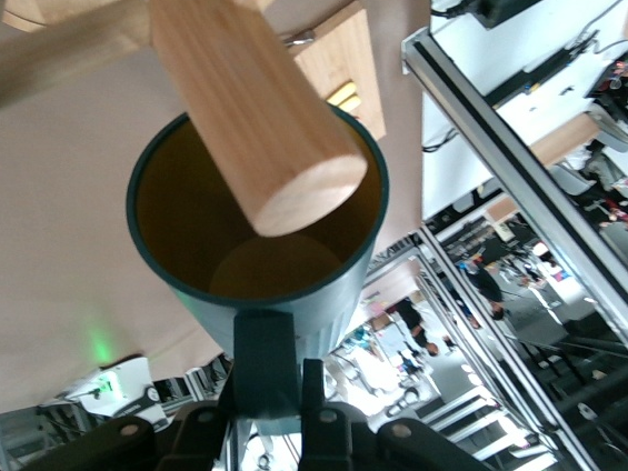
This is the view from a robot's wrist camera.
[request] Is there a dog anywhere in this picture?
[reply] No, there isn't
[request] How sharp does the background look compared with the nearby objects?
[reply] The background is blurrier
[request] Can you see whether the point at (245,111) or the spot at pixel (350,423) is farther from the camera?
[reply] The spot at pixel (350,423)
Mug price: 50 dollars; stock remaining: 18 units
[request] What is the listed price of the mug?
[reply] 50 dollars
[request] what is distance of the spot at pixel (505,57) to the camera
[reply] About 823 millimetres
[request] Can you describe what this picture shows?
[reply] A dark gripper holds a bluish-green mug over a tabletop with a wooden cylinder above its opening, and a busy workspace with metal framing and people is in the background.
